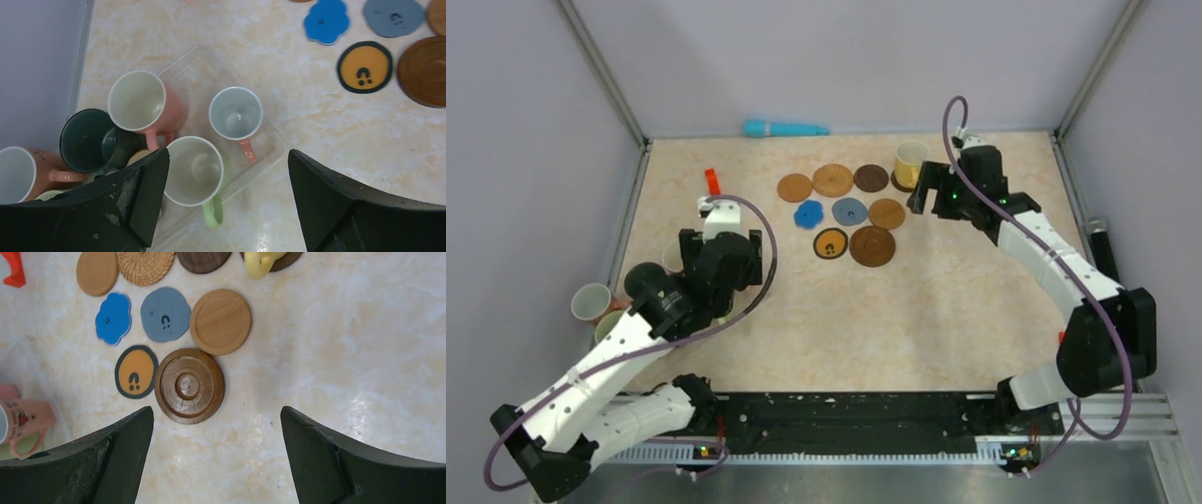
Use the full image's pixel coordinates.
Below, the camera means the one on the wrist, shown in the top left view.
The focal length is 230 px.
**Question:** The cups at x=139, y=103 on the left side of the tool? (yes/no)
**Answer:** Yes

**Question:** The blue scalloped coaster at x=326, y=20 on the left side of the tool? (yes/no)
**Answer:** No

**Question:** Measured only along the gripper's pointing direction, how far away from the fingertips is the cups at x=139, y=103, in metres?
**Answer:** 0.175 m or so.

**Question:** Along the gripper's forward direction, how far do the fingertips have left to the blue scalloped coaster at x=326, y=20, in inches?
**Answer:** Roughly 11.8 in.

